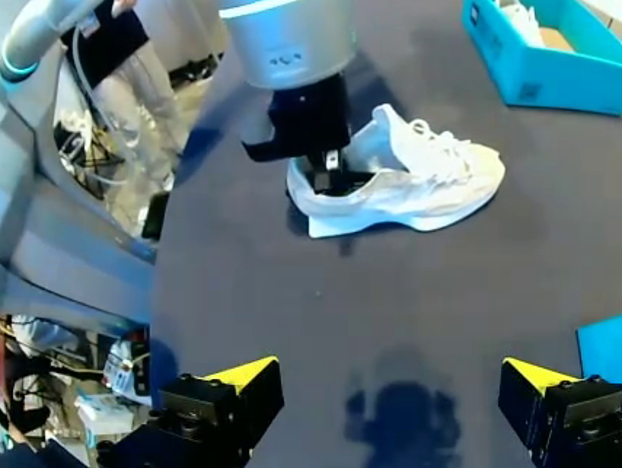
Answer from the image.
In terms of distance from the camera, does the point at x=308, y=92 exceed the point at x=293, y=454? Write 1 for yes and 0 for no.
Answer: 0
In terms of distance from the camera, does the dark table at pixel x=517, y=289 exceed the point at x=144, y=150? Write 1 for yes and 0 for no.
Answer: 0
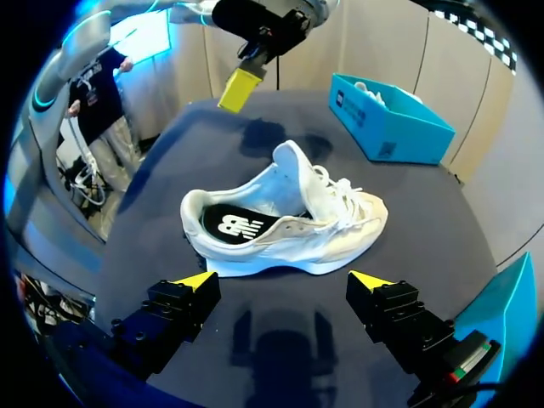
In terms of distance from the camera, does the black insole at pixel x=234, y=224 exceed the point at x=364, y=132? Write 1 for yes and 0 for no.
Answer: 0
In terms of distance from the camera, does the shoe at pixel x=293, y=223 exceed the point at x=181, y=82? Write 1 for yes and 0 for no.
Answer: 0
